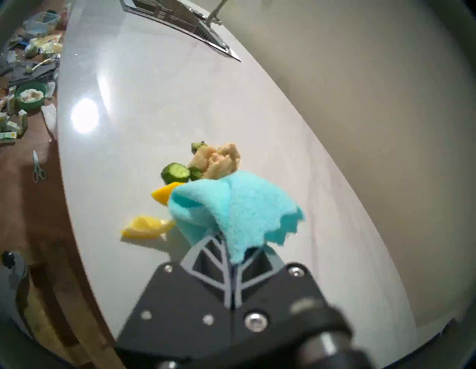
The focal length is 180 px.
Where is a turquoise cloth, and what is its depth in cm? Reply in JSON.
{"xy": [242, 205], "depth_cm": 8.8}
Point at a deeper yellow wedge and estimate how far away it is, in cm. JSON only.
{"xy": [161, 195], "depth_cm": 15.8}
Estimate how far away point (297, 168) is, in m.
0.420
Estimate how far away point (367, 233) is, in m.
0.538
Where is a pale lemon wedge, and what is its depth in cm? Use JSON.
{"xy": [144, 227], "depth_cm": 12.9}
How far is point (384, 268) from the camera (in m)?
0.495
